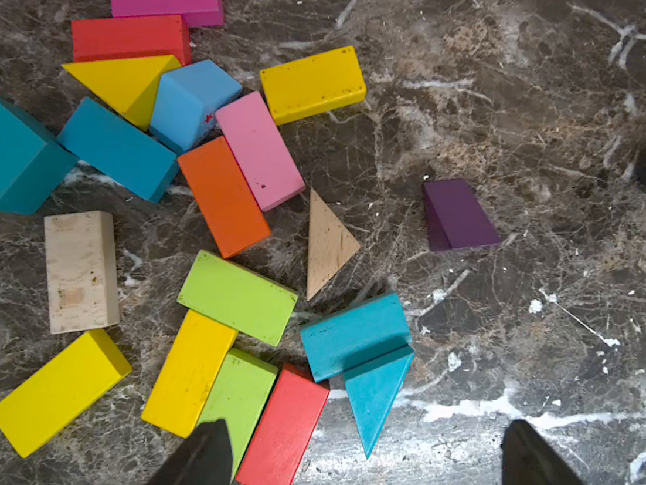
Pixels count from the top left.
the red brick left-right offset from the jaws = left: 1.6 in
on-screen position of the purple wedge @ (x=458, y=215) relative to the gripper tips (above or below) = above
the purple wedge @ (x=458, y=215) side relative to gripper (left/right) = right
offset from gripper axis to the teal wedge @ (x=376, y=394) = right: 0.3 in, down: 3.3 in
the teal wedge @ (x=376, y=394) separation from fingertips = 4.7 in
